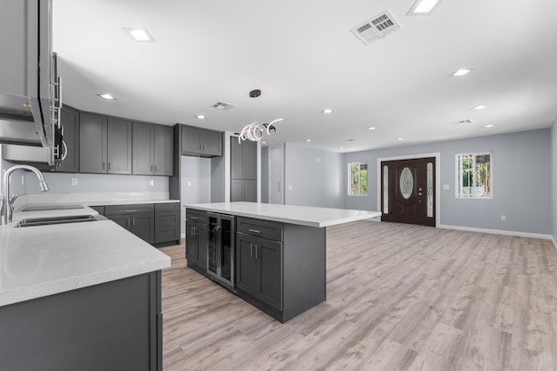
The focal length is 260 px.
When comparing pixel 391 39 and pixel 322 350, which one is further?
pixel 391 39

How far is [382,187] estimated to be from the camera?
8232 mm

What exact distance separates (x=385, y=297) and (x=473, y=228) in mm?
5330

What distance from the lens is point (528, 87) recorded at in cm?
325

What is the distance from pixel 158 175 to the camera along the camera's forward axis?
5209 mm

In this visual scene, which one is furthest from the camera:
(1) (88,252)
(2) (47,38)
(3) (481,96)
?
(3) (481,96)

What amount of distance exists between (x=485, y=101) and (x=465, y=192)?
3.66 meters

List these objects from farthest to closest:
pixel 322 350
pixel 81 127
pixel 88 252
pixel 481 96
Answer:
pixel 81 127
pixel 481 96
pixel 322 350
pixel 88 252

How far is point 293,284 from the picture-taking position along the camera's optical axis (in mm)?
2222

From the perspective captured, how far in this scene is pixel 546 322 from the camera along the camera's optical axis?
2.15 metres

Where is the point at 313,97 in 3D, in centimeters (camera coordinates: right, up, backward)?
(49, 123, -361)

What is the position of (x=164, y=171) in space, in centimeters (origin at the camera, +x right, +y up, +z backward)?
(-227, 27, -514)

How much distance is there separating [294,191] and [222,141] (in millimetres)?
3014

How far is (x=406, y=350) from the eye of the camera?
5.89 ft

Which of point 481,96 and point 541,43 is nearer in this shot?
point 541,43

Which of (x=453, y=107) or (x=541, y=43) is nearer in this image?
(x=541, y=43)

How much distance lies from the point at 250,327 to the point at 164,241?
131 inches

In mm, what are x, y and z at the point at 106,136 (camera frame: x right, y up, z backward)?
(-3020, 859, -4517)

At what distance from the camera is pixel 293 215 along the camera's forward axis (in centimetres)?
219

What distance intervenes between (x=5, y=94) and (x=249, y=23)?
174cm

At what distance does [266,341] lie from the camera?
1899 mm

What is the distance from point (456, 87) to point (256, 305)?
3496 millimetres

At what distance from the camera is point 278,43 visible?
2.25 meters
